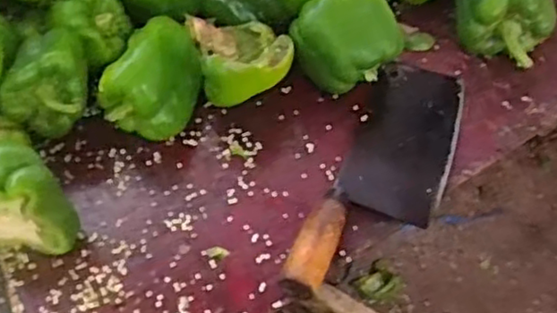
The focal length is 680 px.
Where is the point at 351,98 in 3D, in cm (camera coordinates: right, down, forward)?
(7.2, -5.7, 67.0)

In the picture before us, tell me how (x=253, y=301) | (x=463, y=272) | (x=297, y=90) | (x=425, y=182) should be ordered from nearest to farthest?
(x=253, y=301)
(x=425, y=182)
(x=297, y=90)
(x=463, y=272)

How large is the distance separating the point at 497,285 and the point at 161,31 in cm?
55.8

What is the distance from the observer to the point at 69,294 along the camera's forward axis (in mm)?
546

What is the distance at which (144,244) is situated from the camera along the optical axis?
575mm

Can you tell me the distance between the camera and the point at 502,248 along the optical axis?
0.918 m

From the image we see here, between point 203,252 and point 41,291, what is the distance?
136 millimetres

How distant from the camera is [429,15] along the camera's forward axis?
725 millimetres

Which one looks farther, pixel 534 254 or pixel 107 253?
pixel 534 254

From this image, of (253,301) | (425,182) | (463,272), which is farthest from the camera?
(463,272)

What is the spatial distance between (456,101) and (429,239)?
30.7cm

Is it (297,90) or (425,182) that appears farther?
(297,90)

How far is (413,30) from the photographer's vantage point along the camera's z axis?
0.716 metres

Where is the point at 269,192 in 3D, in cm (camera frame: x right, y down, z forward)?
(-0.8, 3.2, 60.4)

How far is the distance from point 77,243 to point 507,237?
59.9 cm

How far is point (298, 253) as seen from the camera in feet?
1.754

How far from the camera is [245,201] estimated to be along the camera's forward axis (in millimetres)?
598

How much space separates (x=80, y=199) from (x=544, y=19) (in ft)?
1.541

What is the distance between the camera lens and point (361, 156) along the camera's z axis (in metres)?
0.622

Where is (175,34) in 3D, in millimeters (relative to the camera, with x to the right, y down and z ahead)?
(-96, -114, 629)

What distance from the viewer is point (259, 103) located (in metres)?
0.667

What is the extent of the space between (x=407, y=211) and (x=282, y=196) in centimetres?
11.0

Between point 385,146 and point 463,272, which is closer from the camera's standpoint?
point 385,146
